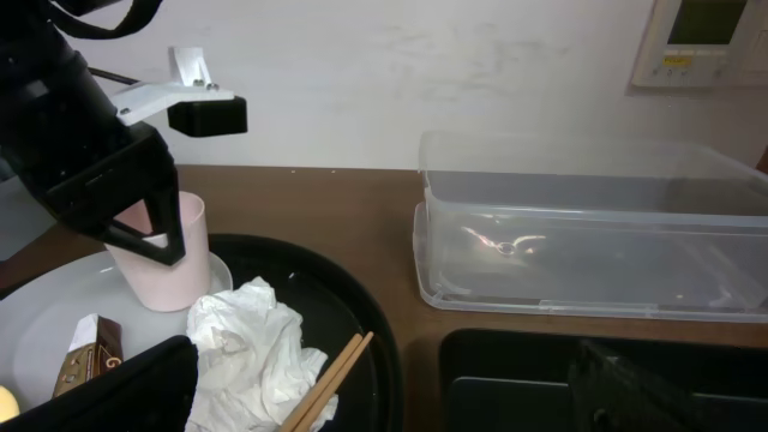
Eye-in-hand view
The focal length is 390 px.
- Checking alignment with the plate at <84, 288>: does the arm go left or right?
- Left.
- Would you say the pink cup at <169, 287> is left or right of the gripper?
- Left.
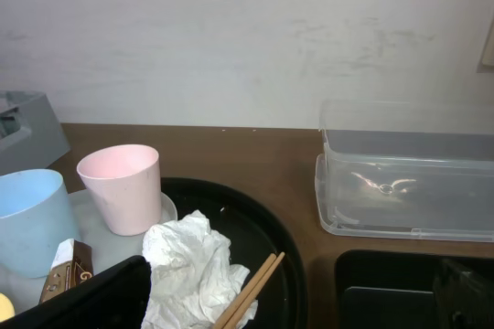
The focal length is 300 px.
- Checking alignment with the light blue cup at <37, 219>: does the arm go left or right?
- Left.
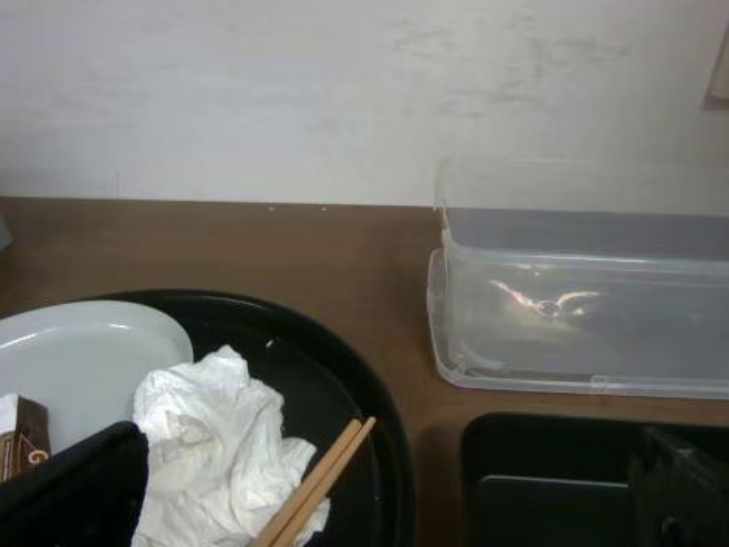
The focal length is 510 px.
- Checking alignment with the plate at <69, 354>: does the arm go left or right?
- Left.
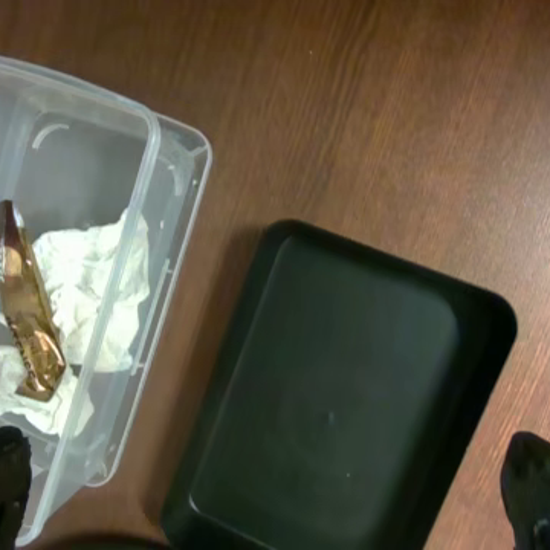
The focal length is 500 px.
- Checking alignment with the black tray at <367, 344>: does the arm go left or right?
- Right.
